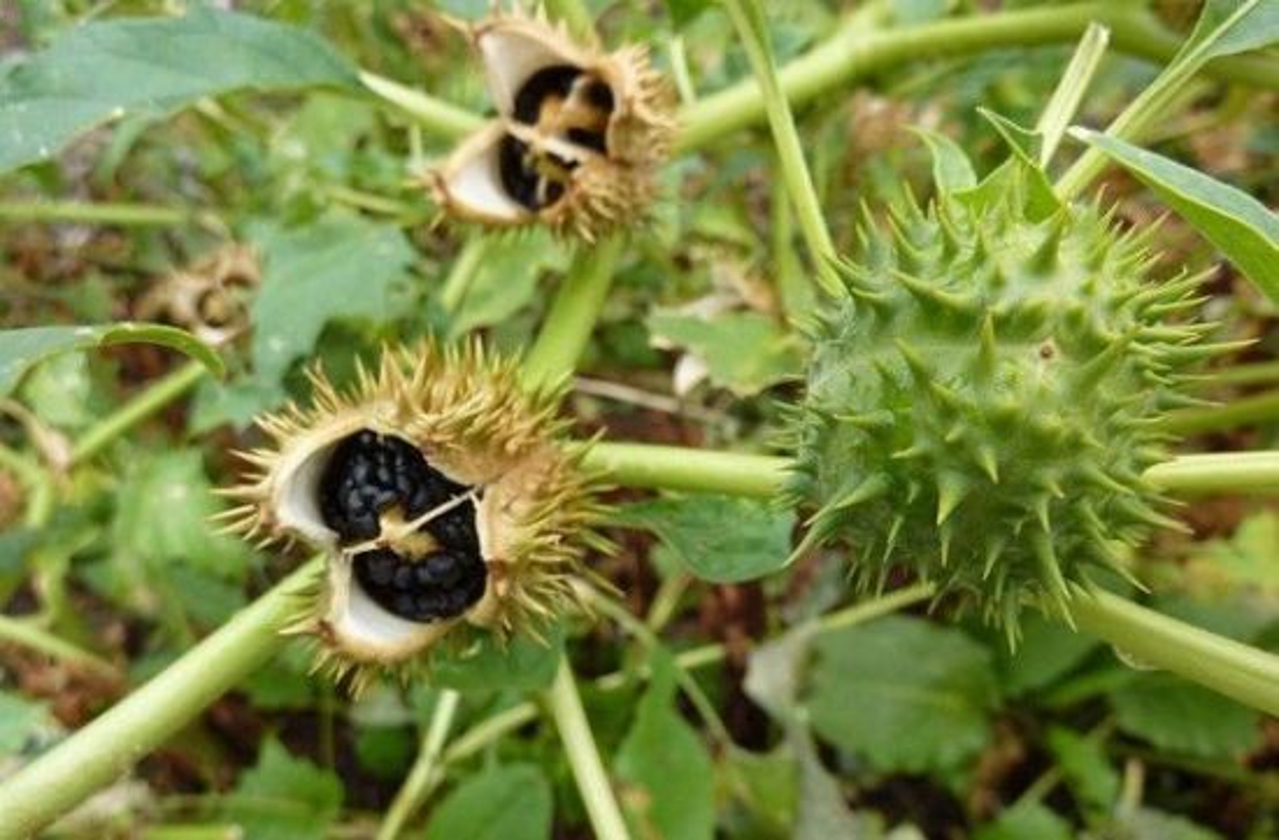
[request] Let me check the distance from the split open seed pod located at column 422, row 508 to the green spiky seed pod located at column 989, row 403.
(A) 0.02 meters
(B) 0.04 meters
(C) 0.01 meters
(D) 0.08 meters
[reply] (D) 0.08 meters
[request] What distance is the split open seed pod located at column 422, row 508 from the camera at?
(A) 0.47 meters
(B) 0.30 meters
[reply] (B) 0.30 meters
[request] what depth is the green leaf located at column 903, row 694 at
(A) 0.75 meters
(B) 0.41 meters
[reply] (B) 0.41 meters
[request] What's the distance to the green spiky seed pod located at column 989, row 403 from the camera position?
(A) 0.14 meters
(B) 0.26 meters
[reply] (B) 0.26 meters
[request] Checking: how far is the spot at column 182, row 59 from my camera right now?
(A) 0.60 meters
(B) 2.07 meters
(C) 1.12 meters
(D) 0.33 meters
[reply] (D) 0.33 meters
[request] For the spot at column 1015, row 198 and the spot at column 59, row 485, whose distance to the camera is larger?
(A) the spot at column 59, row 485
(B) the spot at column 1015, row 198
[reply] (A) the spot at column 59, row 485
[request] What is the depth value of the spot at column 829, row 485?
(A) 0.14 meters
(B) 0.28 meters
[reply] (B) 0.28 meters
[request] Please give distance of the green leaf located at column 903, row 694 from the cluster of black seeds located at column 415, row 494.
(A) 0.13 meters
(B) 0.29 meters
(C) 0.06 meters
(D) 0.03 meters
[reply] (A) 0.13 meters
